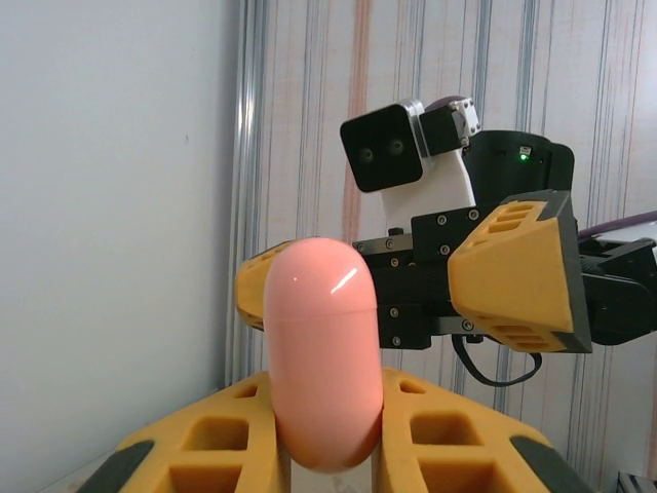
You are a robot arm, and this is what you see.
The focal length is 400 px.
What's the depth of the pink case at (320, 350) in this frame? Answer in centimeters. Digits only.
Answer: 6.5
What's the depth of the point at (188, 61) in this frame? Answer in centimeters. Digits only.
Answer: 78.1
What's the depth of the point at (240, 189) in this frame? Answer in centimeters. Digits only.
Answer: 88.3
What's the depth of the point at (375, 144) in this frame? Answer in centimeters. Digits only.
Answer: 21.0
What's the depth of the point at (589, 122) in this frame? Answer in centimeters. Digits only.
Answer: 63.3
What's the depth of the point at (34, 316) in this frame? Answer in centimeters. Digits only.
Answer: 56.9
